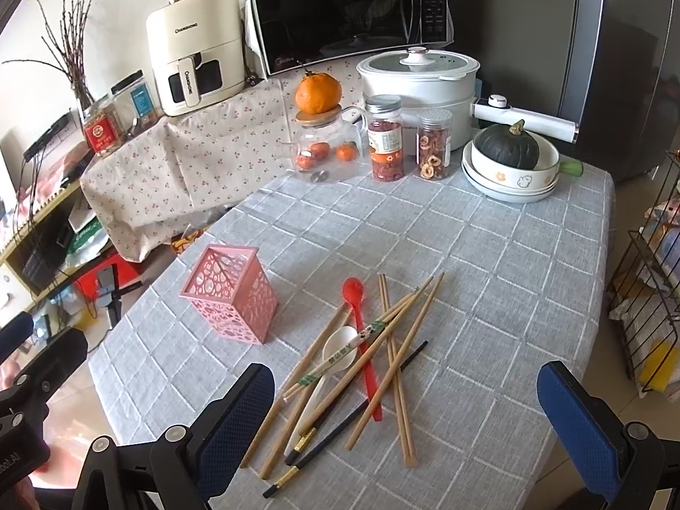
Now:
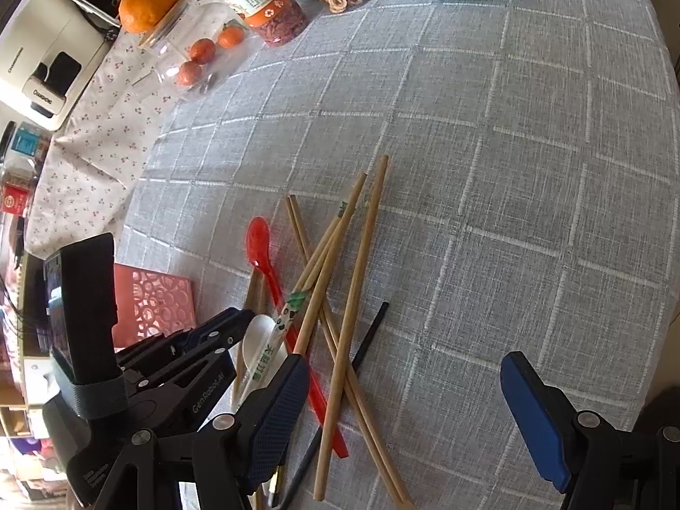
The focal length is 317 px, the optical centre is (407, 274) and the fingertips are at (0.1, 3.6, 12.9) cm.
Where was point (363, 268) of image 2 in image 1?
[420, 322]
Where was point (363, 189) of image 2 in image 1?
[428, 285]
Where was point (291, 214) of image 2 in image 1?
[382, 284]
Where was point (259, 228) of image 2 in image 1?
[353, 284]
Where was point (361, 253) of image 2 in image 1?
[420, 315]
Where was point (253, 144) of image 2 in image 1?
[355, 235]
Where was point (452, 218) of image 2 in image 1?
[468, 312]
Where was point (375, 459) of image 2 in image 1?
[400, 425]
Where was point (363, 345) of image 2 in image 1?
[407, 360]
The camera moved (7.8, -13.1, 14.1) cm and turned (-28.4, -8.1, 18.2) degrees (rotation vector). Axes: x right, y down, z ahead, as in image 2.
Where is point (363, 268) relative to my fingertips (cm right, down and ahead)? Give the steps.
In image 1: (420, 322)
Lens distortion: small
Without the rotation = (420, 322) rotated by (28.4, 8.1, -18.2) degrees = (457, 147)
Shift in y = 147 − 268 = -121 px
Pixels from centre = 147 − 274 = -127 px
Depth = (focal length × move down − pixels from centre × move ahead) / shift = (317 × (-13.1) − (-127) × 14.1) / (-121) = (-4152.7 − (-1790.7)) / (-121) = -2362 / (-121) = 19.5 cm
Right of the camera = (x − centre x) × depth / focal length = (363 − 407) × 19.5 / 317 = -2.7 cm
Down from the camera = (y − centre y) × depth / focal length = (268 − 274) × 19.5 / 317 = -0.4 cm
Offset = (right, down, depth) − fingertips = (-2.7, -0.4, 19.5) − (0.1, 3.6, 12.9) = (-2.8, -4.0, 6.6) cm
If I closed now, would that point be between the fingertips? no
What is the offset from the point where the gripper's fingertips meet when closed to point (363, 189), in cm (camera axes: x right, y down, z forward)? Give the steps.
In image 1: (428, 285)
Lens distortion: small
Without the rotation = (428, 285) rotated by (28.4, 8.1, -18.2) degrees = (454, 101)
Shift in x = 454 − 363 = 91 px
Pixels from centre = 454 − 407 = 47 px
Depth = (focal length × move right − pixels from centre × move ahead) / shift = (317 × 7.8 − 47 × 14.1) / 91 = (2472.6 − 662.7) / 91 = 1809.9 / 91 = 19.9 cm
Right of the camera ≈ -2.9 cm
Down from the camera ≈ -5.5 cm
Offset = (right, down, depth) − fingertips = (-2.9, -5.5, 19.9) − (0.1, 3.6, 12.9) = (-3.0, -9.1, 7.0) cm
If I closed now, would that point be between the fingertips? no
